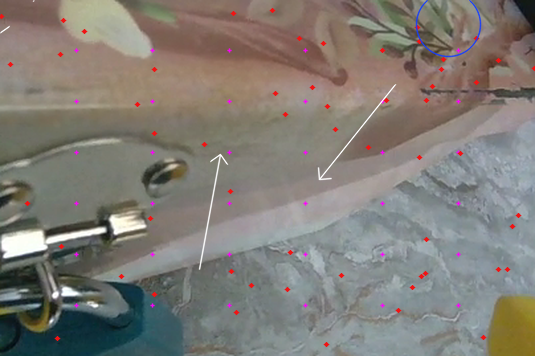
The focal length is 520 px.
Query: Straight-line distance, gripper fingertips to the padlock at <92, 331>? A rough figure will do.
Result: 32 mm
